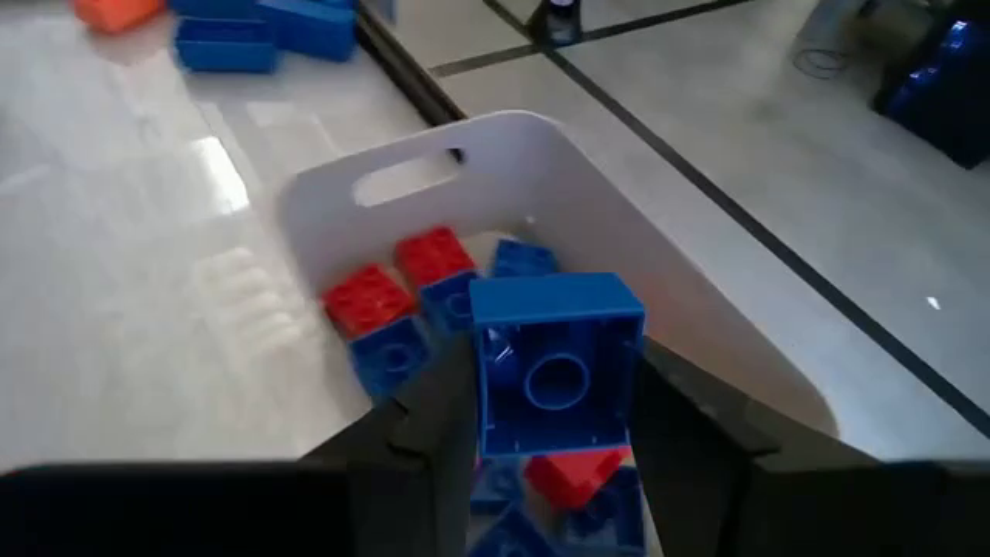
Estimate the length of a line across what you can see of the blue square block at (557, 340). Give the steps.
Actual size ≈ 3.6 cm
Edges: (555, 272), (562, 453)
Size in pixels = sqrt((562 - 555)^2 + (453 - 272)^2) = 181 px
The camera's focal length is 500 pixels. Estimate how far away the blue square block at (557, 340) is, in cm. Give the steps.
Distance = focal length * actual size / size in pixels = 500 * 3.6 / 181 = 9.9 cm
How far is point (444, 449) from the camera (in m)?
0.070
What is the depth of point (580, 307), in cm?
9.2
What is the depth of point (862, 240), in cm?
160.4
